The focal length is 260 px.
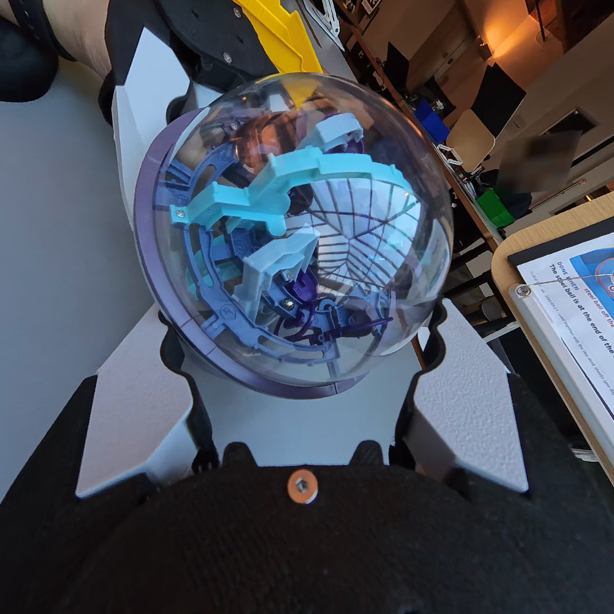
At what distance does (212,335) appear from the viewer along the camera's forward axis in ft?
0.33

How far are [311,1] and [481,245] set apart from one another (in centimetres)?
155.2

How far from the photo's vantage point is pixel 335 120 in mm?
100

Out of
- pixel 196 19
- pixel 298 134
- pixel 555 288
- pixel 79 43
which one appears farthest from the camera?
pixel 555 288

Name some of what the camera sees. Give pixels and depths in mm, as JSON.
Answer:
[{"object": "small steel ball", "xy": [288, 303], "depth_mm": 105}]

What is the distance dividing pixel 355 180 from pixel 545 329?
0.28 m

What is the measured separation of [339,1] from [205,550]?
463.1cm

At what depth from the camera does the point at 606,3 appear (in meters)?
4.18

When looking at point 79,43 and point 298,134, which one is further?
point 79,43

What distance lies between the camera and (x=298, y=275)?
11.5cm

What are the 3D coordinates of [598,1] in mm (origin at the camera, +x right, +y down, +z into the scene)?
(4780, -5006, 4225)

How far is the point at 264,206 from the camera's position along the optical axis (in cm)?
9.9

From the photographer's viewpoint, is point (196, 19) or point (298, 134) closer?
point (298, 134)

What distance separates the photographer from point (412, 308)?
4.47 inches

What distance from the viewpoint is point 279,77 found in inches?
4.14

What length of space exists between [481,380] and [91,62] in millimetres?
301

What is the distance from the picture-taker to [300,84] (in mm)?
104

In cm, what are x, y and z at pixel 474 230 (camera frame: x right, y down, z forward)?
(106.5, -48.6, 164.2)
